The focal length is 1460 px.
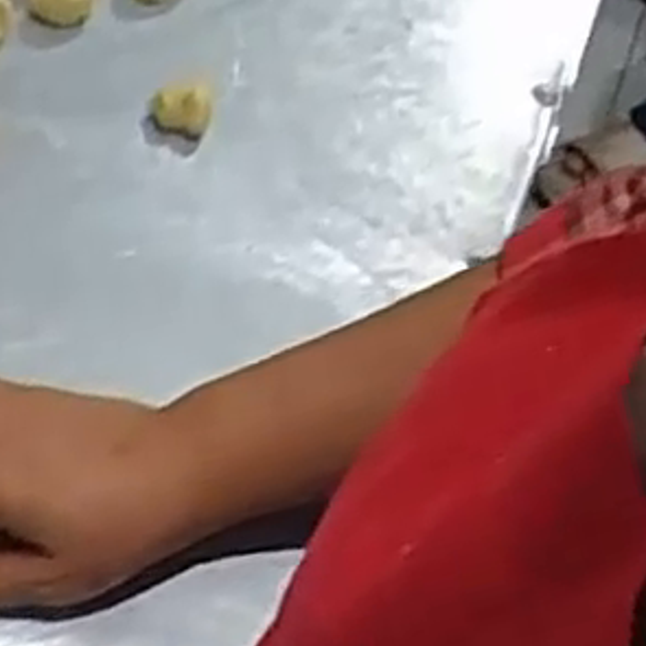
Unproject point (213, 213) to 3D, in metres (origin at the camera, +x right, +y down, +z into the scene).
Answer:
(-0.050, -0.050, 0.666)

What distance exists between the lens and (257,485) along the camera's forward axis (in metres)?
0.544

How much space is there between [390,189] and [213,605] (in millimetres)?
225

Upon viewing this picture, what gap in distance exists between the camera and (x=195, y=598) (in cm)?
56.2

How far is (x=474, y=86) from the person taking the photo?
28.68 inches

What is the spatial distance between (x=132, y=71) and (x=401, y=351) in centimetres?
22.9

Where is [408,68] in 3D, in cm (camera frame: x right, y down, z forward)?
(4.3, -12.7, 73.4)

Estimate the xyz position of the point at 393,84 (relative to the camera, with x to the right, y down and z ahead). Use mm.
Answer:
(35, -118, 727)

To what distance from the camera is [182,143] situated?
2.224ft

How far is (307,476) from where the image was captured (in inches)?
21.44

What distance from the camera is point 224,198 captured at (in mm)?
671

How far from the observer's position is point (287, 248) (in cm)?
66.2

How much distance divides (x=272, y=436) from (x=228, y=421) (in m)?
0.019

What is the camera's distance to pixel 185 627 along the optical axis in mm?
555

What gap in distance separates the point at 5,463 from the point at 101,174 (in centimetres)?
17.4

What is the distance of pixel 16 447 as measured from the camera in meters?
0.543

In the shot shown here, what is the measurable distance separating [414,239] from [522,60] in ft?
0.417
